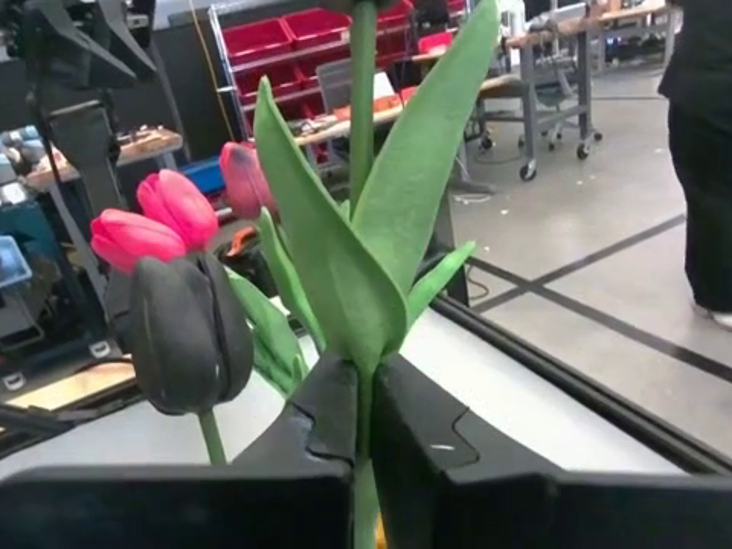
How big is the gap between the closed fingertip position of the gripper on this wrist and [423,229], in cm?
3.1

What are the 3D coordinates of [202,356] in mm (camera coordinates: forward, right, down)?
(125, -43, 21)

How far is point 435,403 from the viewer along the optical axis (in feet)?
0.251

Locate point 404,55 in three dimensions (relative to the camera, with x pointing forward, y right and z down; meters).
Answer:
(4.303, 0.326, -1.896)

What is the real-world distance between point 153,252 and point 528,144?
4004 mm

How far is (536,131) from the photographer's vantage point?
3870 millimetres

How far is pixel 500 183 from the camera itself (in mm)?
3694

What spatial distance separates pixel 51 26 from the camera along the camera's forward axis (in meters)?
0.324

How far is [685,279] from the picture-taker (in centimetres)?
222.2

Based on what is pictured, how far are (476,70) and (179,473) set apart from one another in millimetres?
96

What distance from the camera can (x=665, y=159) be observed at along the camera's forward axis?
358.9cm

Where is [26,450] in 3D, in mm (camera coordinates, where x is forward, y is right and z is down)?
(544, -404, 210)

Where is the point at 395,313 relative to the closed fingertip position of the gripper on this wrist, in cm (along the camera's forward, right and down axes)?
(-1.3, 0.6, -1.1)

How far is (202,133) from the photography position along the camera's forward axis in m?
4.185

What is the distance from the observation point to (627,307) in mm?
2114

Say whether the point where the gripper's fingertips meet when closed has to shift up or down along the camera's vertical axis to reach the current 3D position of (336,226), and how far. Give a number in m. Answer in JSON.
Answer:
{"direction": "up", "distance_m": 0.028}

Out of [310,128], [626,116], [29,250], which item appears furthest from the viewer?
[626,116]

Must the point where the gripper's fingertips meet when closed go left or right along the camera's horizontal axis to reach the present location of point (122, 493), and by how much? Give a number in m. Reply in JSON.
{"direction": "left", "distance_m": 0.017}

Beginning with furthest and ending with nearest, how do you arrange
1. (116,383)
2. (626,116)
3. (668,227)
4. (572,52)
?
(626,116), (572,52), (668,227), (116,383)

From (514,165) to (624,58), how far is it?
3.272m

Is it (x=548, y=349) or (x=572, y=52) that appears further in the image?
(x=572, y=52)

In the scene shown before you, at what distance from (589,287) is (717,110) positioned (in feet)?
3.133

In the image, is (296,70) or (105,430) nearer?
(105,430)

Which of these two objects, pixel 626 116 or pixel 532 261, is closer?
pixel 532 261

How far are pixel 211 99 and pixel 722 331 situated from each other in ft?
12.648

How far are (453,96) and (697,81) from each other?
1770 millimetres

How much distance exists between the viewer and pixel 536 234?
2923 mm
